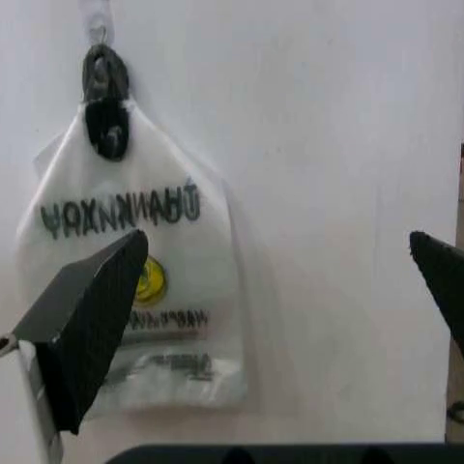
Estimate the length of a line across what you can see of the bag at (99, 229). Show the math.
True size ≈ 31.7 cm
Edge pixels: (17, 236), (229, 220)
Apparent size = sqrt((229 - 17)^2 + (236 - 220)^2) = 213 px
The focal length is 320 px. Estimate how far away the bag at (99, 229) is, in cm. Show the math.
Depth = focal length * true size / apparent size = 320 * 31.7 / 213 = 47.6 cm
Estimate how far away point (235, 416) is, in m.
0.580
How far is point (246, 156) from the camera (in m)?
0.477
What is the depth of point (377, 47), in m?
0.434
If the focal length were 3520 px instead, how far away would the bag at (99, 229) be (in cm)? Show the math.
Depth = focal length * true size / apparent size = 3520 * 31.7 / 213 = 523.9 cm
